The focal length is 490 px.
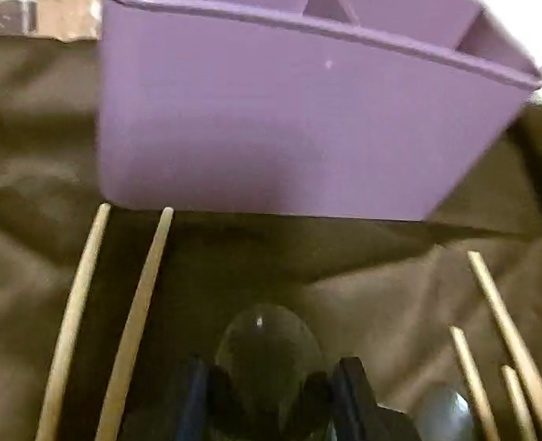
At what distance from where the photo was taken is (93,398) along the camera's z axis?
0.15m

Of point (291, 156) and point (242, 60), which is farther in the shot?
point (291, 156)

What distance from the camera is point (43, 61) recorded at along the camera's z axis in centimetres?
24.4

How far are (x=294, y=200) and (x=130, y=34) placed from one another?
10.9 centimetres

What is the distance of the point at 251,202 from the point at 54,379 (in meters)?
0.11

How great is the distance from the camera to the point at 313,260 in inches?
8.56

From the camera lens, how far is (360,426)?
90mm

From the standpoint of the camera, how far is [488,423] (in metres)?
0.19

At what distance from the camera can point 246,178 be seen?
20.4 cm

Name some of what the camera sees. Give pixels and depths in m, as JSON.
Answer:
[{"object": "purple utensil caddy", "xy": [297, 102], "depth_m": 0.174}, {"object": "dark translucent spoon", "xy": [267, 364], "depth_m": 0.121}]

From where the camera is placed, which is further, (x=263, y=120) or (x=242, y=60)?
(x=263, y=120)

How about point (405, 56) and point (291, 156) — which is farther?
point (291, 156)

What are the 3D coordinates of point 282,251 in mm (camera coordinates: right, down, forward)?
(5, 14, 216)

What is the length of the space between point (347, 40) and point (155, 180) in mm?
94

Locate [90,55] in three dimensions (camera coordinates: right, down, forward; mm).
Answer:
(-103, -96, 256)

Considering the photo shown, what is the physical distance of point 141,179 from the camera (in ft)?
0.64

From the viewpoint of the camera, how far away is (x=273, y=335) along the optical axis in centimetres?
12.7

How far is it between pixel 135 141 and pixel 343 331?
0.11m
